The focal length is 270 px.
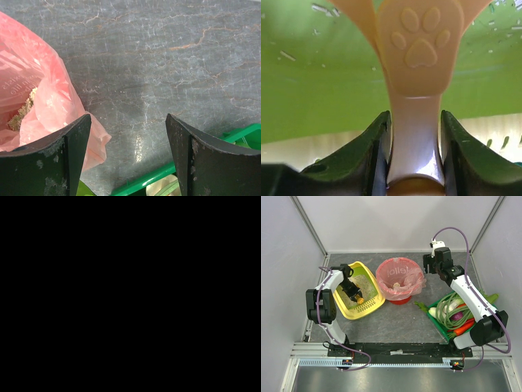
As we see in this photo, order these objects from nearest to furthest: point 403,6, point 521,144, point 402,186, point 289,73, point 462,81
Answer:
point 403,6 → point 402,186 → point 521,144 → point 289,73 → point 462,81

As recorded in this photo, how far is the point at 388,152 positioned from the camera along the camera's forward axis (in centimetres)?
11.9

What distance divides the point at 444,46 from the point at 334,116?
5.67 inches

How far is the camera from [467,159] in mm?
82

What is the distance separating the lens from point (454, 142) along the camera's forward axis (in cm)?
9.9

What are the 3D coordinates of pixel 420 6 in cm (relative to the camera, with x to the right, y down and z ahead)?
(1.0, -3.0, 8.7)

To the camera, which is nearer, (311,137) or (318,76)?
(311,137)

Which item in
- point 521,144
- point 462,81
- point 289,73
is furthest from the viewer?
point 462,81

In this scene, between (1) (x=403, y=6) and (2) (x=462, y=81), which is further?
(2) (x=462, y=81)

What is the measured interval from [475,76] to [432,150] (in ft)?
0.486

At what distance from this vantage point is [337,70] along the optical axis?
221mm

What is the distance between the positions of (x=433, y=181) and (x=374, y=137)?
0.038 metres

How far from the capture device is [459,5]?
0.087m

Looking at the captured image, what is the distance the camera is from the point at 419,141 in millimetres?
116

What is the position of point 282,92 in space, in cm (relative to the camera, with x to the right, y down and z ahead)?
(-8.1, -0.4, 20.9)

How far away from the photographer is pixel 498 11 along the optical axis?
175 mm

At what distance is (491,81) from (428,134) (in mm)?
150

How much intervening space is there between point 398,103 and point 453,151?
2.9 centimetres

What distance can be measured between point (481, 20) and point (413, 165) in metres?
0.120

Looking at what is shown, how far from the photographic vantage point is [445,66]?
9.9 centimetres

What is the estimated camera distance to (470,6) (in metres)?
0.089

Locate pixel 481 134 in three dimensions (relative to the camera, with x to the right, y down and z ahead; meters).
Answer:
(0.058, 0.023, 0.168)

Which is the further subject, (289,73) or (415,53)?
(289,73)
